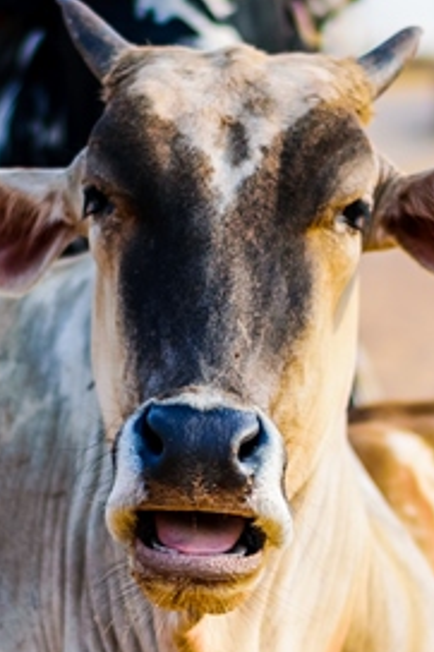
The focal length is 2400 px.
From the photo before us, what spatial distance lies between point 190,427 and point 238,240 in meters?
0.49

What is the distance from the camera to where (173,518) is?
4.03 metres

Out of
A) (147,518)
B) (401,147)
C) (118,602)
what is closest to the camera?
(147,518)

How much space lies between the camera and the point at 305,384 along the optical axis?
433 cm

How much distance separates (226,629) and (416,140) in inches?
892

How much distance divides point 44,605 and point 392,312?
10433 mm

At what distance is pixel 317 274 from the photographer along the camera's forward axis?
439cm

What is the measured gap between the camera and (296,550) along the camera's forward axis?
4705 mm

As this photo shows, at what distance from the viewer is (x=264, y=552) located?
13.4 feet

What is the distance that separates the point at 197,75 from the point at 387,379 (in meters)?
7.44

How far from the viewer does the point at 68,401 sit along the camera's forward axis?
199 inches

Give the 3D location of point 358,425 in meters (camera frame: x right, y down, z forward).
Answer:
(0.39, 0.27, 6.52)

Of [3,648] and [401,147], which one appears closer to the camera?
[3,648]

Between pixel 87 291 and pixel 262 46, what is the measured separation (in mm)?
2011

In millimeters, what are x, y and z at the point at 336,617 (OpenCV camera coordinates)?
(248, 603, 4951)

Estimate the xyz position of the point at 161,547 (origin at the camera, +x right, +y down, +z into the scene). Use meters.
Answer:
(-0.09, 0.37, 4.01)

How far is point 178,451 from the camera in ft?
12.8

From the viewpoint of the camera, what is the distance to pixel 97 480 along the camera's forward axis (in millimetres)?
4914

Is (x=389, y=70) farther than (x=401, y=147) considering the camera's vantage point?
No

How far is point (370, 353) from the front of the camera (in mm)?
13103

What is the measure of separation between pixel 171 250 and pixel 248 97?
1.27 feet

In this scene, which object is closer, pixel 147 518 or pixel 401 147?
pixel 147 518

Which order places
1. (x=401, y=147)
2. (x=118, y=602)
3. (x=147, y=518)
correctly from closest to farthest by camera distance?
1. (x=147, y=518)
2. (x=118, y=602)
3. (x=401, y=147)
